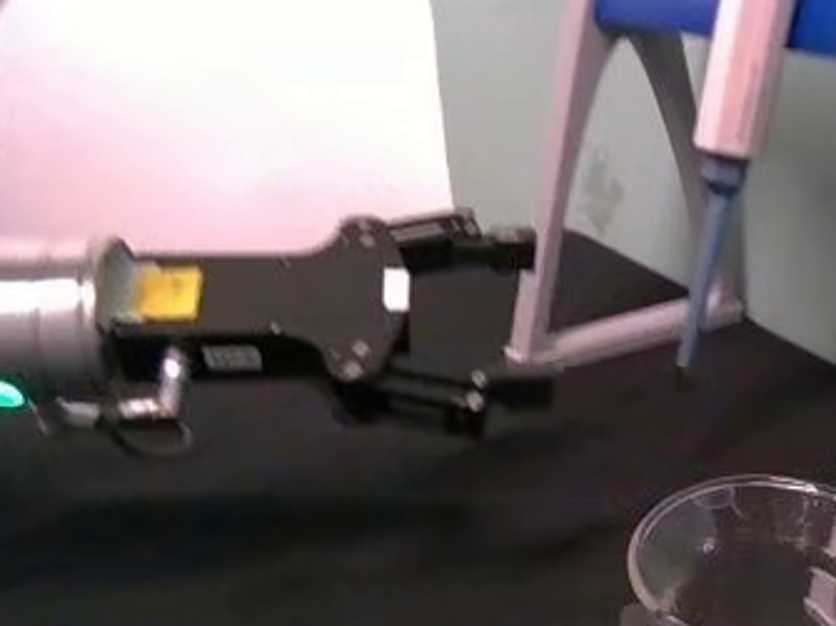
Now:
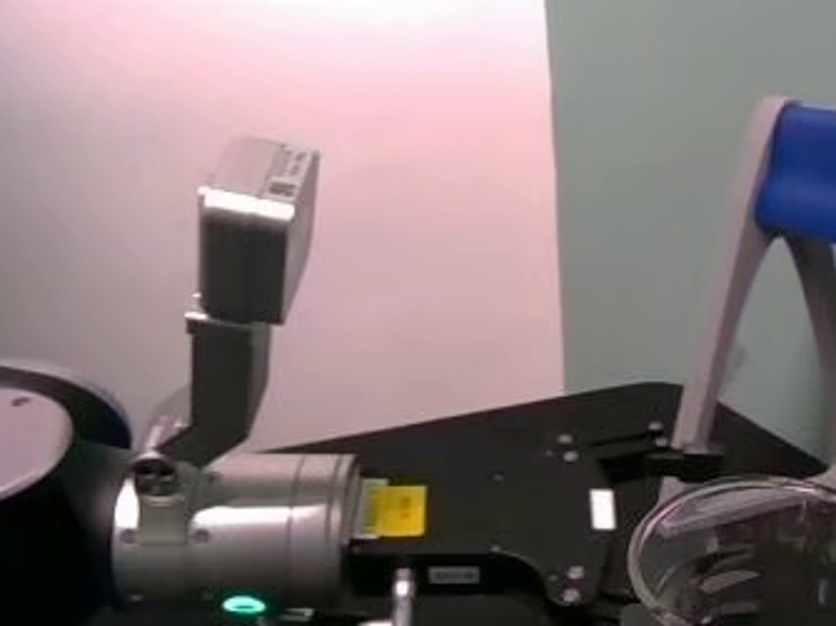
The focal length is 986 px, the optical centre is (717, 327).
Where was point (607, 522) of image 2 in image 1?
[400, 301]
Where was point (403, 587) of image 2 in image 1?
[172, 368]
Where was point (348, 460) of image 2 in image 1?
[106, 238]
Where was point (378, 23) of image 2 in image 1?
out of view
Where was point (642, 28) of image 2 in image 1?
out of view
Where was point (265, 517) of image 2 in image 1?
[4, 293]
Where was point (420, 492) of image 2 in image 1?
[194, 275]
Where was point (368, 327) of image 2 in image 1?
[238, 187]
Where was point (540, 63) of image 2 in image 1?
out of view
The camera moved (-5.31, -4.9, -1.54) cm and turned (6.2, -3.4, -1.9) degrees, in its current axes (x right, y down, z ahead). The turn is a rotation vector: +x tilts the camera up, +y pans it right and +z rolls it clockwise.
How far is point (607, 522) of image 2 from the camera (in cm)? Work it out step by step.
Same point in image 1: (400, 301)
Lens distortion: small
Corrected for the turn = (400, 301) rotated by (-6.2, 3.4, 1.9) degrees = (462, 398)
Disparity in x = 462 - 607 = -145 px
Pixels from centre = 462 - 717 = -255 px
Depth = (focal length * move right - pixels from centre * move ahead) / disparity = (986 * (-5.31) - (-255) * (-1.54)) / (-145) = (-5235.66 - 392.7) / (-145) = -5628.36 / (-145) = 38.8 cm
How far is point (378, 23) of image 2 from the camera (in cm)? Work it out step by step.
Same point in image 1: out of view, so can't triangulate
Depth by eye ≈ 98.3 cm
